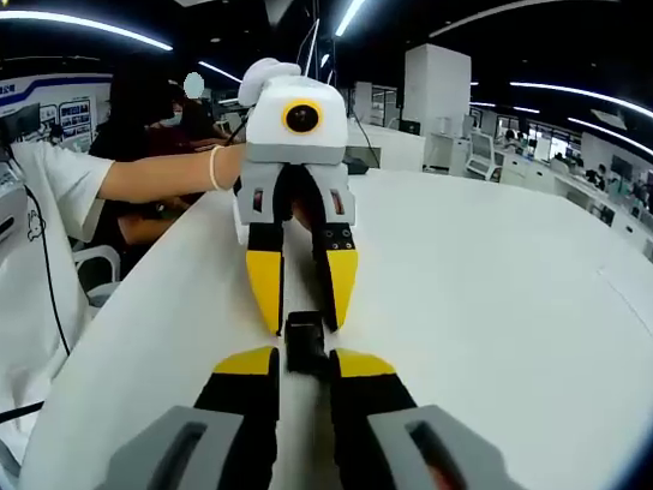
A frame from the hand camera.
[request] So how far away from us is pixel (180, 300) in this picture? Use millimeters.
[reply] 156
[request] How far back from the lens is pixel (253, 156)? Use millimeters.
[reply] 178
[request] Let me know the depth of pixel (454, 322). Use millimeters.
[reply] 155
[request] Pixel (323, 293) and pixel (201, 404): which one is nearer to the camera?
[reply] pixel (201, 404)
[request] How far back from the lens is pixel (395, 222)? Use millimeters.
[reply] 297
